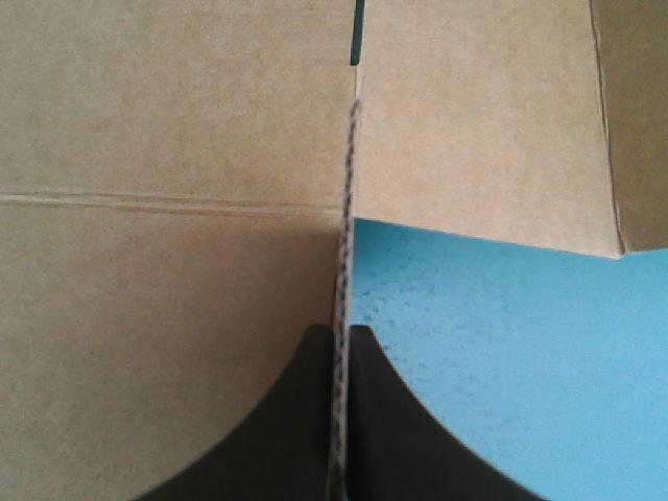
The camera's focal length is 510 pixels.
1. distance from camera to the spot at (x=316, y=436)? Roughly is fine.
Approx. 3 inches
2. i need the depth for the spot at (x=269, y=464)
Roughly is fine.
Approx. 3 inches
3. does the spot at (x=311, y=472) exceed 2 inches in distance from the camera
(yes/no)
Yes
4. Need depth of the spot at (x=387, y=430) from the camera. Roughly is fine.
Approx. 3 inches
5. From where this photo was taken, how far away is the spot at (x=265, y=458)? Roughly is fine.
Approx. 3 inches
